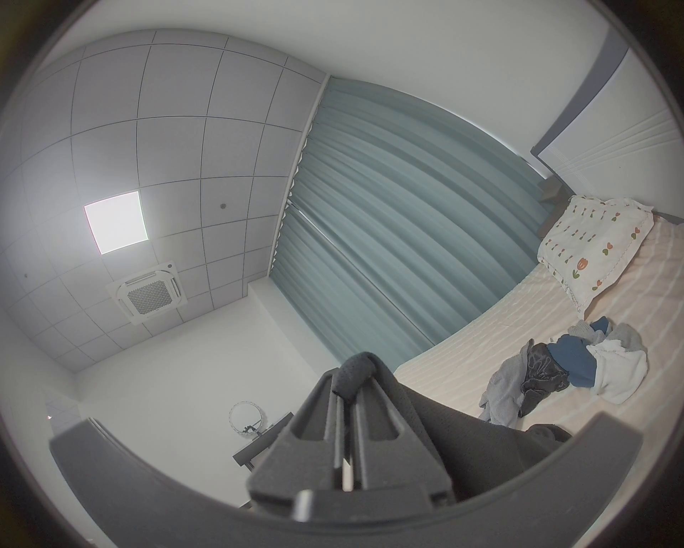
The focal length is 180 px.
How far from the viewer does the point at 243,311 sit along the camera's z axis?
313.3 centimetres

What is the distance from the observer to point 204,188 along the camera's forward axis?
151.7cm

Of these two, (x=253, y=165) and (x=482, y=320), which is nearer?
(x=482, y=320)

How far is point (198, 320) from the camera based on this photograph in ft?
8.83

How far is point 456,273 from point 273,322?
2774 mm

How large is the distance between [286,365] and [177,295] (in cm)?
199.6

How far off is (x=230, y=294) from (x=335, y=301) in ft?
6.58

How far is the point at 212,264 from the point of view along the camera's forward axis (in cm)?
228.5

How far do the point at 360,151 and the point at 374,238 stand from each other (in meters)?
0.88

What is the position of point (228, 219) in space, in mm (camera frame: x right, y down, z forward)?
(-1402, -672, 2014)

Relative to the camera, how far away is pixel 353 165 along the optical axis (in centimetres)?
167.5

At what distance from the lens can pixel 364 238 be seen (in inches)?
73.88

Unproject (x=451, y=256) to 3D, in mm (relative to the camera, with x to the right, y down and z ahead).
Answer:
(913, -146, 1389)

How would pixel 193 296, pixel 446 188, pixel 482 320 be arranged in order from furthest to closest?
1. pixel 193 296
2. pixel 446 188
3. pixel 482 320

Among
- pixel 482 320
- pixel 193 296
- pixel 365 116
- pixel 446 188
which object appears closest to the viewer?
pixel 482 320

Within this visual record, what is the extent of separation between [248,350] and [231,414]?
3.470 ft

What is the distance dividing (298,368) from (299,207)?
250.4 cm

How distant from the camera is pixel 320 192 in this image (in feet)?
6.74

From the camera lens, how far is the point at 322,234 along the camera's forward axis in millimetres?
2229

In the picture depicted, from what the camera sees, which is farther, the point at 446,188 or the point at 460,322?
the point at 460,322

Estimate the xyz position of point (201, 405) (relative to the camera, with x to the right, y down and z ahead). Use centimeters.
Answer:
(-204.1, 191.3, 191.6)

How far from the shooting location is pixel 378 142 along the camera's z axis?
1.44m

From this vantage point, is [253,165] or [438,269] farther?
[253,165]
